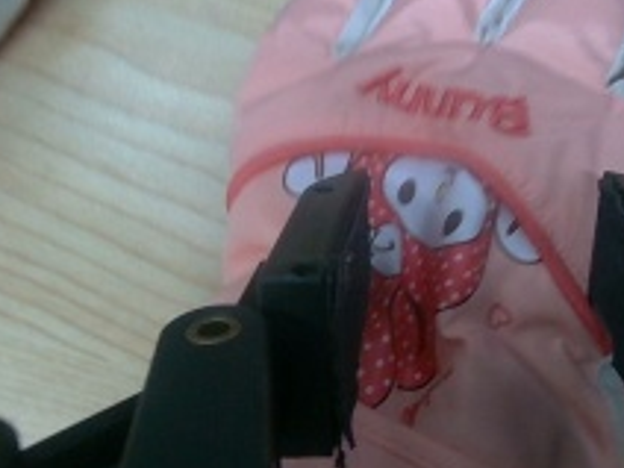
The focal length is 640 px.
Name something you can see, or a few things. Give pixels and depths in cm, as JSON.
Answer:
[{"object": "pink glove", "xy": [490, 228], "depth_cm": 12.0}]

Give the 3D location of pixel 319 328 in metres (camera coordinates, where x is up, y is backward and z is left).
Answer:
(-0.011, -0.076, -0.001)

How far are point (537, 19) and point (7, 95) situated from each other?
13.3 cm

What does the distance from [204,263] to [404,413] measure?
0.062 meters

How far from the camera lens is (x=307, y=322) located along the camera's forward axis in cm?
7.6

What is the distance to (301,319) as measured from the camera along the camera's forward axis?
0.076 m

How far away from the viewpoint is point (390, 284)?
4.76 inches

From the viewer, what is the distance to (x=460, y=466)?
10.9cm

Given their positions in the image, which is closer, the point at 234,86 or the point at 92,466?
the point at 92,466

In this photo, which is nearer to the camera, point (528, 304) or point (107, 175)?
point (528, 304)

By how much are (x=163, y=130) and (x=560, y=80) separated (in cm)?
9.8

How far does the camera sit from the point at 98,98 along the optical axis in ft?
0.558

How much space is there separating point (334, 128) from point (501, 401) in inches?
2.59

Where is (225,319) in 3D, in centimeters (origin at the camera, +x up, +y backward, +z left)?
(-0.9, -7.4, 0.9)

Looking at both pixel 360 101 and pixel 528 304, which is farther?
pixel 360 101

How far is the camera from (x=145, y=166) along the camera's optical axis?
0.536 ft

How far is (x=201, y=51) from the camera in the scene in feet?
0.565

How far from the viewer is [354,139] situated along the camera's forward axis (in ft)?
0.443
